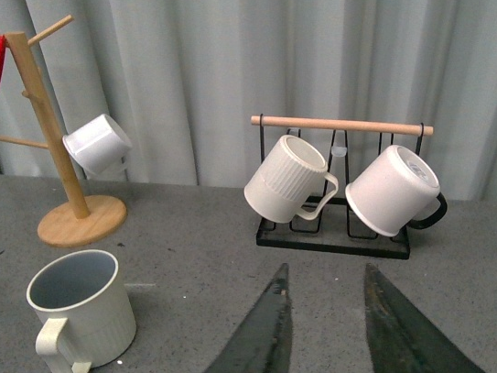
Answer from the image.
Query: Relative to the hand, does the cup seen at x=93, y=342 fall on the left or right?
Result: Left.
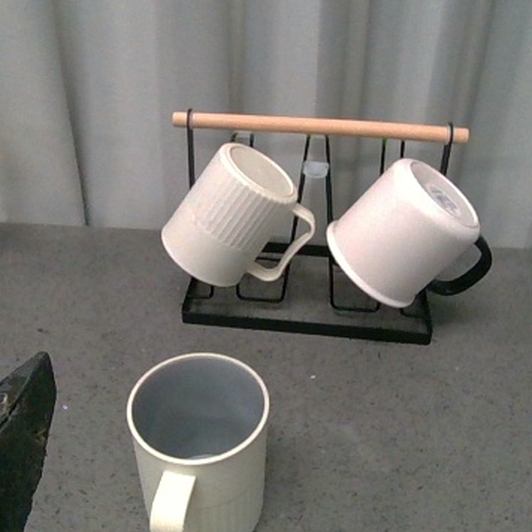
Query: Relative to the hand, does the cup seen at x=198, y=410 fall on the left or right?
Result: Left.
